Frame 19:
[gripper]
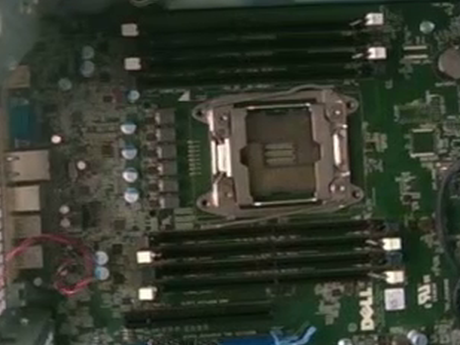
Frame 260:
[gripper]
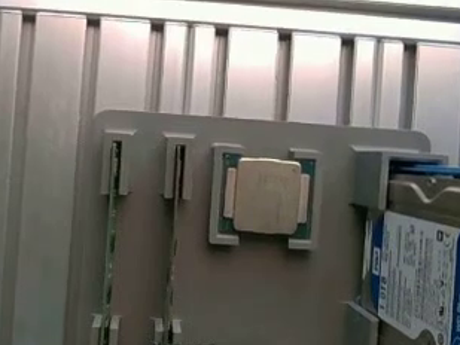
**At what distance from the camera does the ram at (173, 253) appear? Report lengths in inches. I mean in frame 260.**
13.7

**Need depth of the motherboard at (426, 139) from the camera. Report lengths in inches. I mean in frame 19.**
15.1

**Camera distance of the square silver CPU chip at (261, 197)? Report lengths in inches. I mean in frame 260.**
13.7

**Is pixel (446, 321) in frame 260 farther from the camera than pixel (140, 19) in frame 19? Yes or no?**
No.

